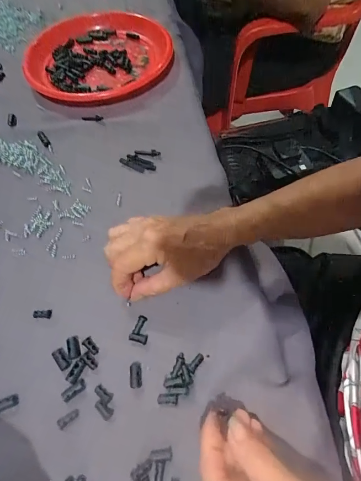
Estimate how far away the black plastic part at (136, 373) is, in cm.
27.1
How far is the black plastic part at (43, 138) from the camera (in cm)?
42.5
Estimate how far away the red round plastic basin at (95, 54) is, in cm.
49.1
